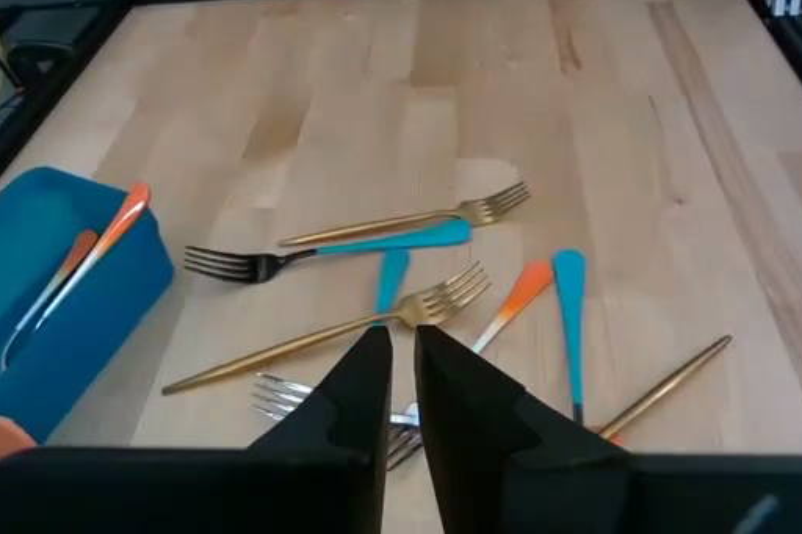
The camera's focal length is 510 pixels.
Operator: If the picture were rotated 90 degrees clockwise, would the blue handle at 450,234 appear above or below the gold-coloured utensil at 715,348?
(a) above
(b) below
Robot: a
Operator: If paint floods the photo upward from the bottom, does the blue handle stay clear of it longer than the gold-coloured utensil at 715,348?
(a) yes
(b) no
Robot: a
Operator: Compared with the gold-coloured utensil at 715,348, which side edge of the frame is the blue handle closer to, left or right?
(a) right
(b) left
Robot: b
